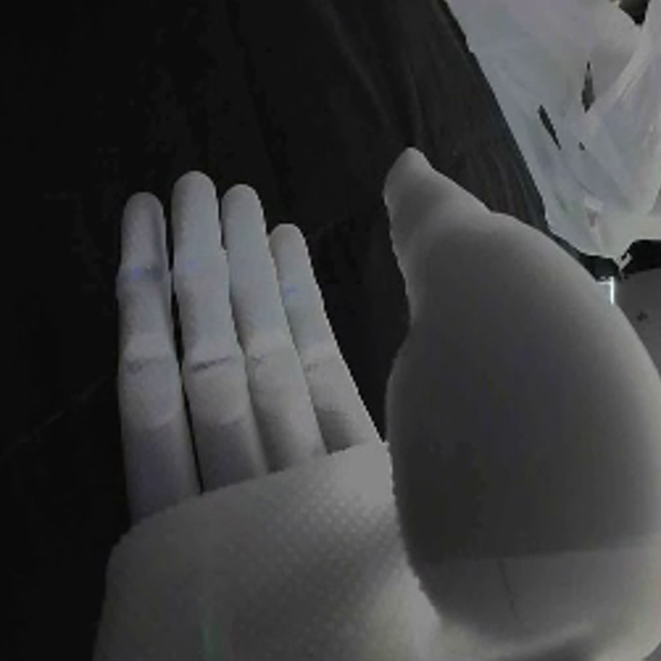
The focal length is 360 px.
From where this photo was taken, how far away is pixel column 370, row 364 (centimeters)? 72.3 cm
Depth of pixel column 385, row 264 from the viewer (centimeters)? 76.7 cm
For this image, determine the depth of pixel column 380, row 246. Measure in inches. 29.9 in
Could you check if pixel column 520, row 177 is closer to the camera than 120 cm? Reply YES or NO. NO
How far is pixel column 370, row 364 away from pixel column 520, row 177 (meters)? 1.267 m
